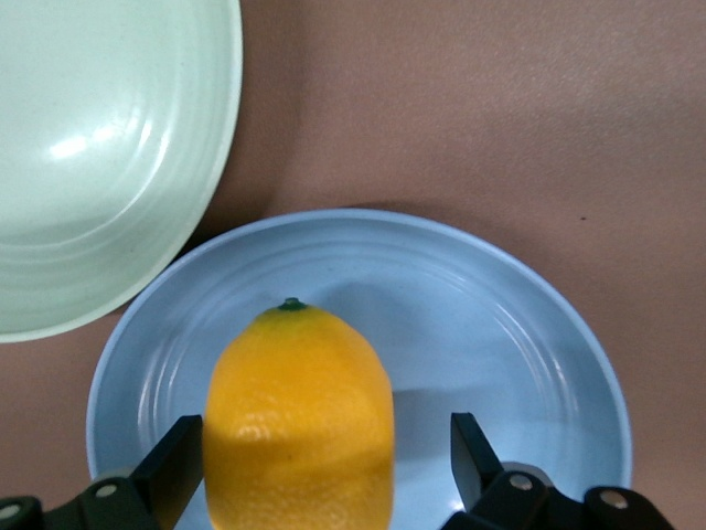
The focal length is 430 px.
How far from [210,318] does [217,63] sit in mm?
88

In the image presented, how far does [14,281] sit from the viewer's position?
0.512ft

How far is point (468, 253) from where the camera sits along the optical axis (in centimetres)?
14.6

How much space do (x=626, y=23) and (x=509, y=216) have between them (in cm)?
6.9

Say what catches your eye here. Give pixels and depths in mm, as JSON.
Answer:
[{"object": "lemon", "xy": [298, 420], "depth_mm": 118}, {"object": "blue plate", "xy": [496, 331], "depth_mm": 155}]

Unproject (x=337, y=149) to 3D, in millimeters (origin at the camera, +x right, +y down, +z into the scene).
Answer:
(-7, -41, 149)

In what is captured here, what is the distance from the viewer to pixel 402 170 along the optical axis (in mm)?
149

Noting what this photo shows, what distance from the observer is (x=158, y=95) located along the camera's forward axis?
0.141 m

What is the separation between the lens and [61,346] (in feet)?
0.587

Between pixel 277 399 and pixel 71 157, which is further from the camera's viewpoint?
pixel 71 157

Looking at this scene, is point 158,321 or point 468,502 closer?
point 468,502

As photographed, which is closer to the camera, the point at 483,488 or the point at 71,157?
the point at 483,488

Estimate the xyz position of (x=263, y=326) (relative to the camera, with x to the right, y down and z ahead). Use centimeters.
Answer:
(-2.9, 1.9, 13.5)

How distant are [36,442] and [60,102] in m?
0.149

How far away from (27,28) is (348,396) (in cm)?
15.8

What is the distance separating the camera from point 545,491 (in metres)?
0.101

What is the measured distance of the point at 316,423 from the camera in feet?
0.390

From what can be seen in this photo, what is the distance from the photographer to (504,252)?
143 mm
